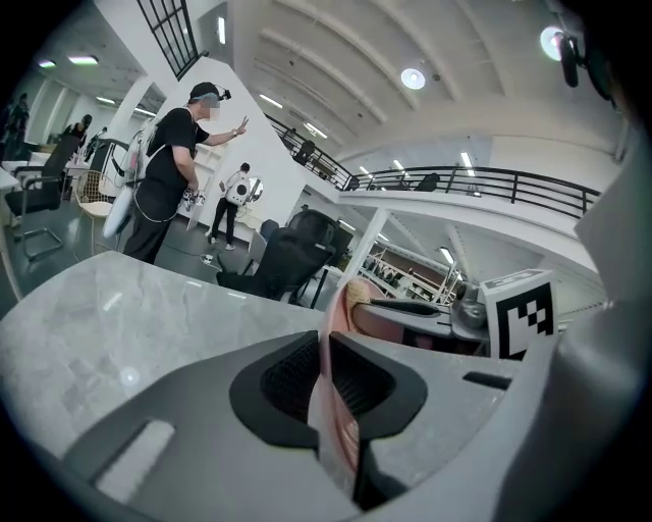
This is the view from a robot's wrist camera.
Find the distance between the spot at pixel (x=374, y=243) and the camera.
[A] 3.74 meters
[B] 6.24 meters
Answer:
A
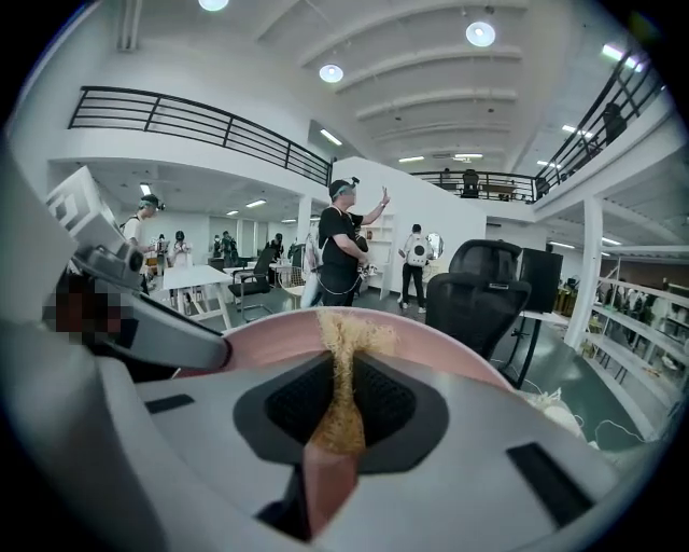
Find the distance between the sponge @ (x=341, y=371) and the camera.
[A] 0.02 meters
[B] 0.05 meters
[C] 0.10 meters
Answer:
C
